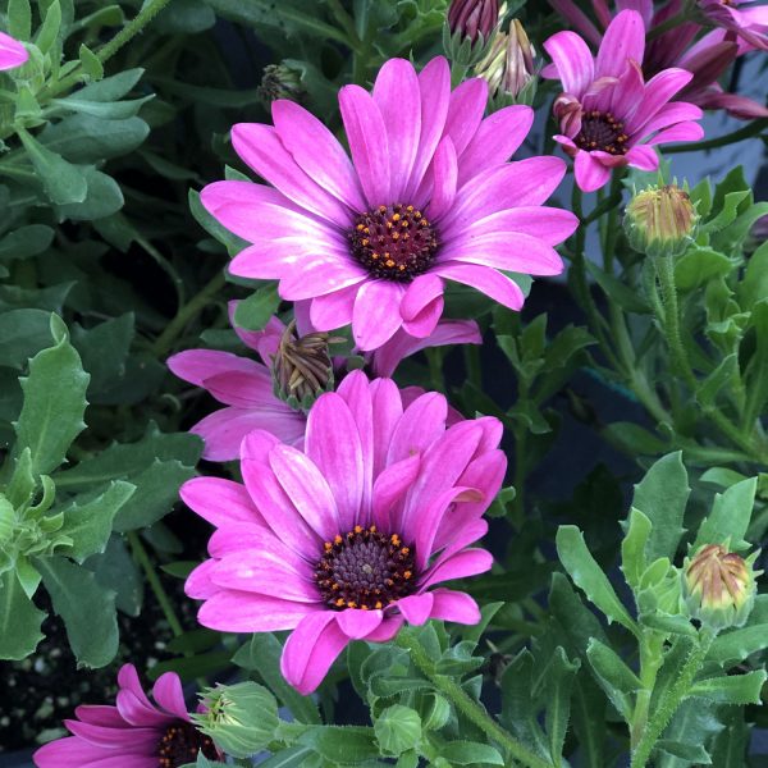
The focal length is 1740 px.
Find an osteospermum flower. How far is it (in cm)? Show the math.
Location: (392, 204)
Endpoints: (215, 216), (558, 183)
Apparent span = sqrt((558 - 215)^2 + (216 - 183)^2) = 345 px
Physical span ≈ 5.5 cm
Depth = focal length * physical span / apparent span = 1740 * 5.5 / 345 = 27.7 cm
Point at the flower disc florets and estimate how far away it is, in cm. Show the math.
Location: (365, 570)
Endpoints: (315, 577), (415, 562)
Apparent span = sqrt((415 - 315)^2 + (577 - 562)^2) = 101 px
Physical span ≈ 1.6 cm
Depth = focal length * physical span / apparent span = 1740 * 1.6 / 101 = 27.6 cm
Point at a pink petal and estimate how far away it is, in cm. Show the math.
Location: (400, 119)
Endpoints: (397, 59), (401, 199)
Apparent span = sqrt((401 - 397)^2 + (199 - 59)^2) = 140 px
Physical span ≈ 2.2 cm
Depth = focal length * physical span / apparent span = 1740 * 2.2 / 140 = 27.3 cm
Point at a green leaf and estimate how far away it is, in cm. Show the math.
Location: (53, 402)
Endpoints: (41, 474), (63, 323)
Apparent span = sqrt((63 - 41)^2 + (474 - 323)^2) = 153 px
Physical span ≈ 2.5 cm
Depth = focal length * physical span / apparent span = 1740 * 2.5 / 153 = 28.4 cm
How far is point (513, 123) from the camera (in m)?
0.27
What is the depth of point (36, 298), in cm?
34.0
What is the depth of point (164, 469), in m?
0.29
